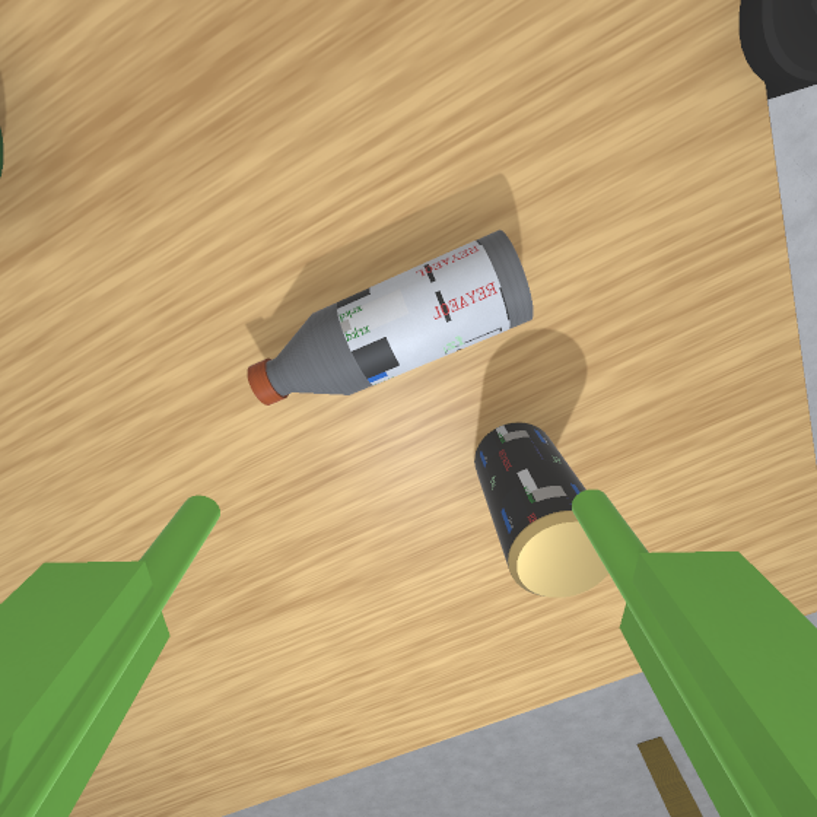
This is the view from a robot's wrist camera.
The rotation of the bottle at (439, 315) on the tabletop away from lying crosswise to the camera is 23°.
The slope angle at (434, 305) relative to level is 18°.
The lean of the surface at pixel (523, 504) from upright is 0°.
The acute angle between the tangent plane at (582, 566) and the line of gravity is 90°.
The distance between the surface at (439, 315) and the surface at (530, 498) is 4.8 inches.
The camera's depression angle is 66°.
